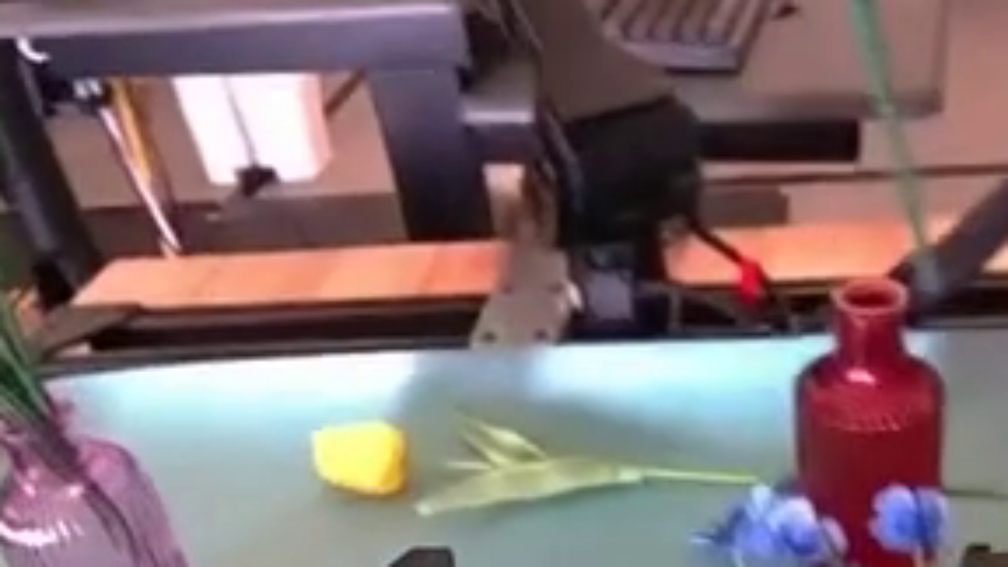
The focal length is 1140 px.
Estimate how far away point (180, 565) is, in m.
0.47
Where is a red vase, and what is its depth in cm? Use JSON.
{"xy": [869, 390], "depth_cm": 43.6}
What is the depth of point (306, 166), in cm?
311.4
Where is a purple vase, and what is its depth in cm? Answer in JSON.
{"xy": [85, 533], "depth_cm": 43.2}
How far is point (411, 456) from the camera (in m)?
0.57
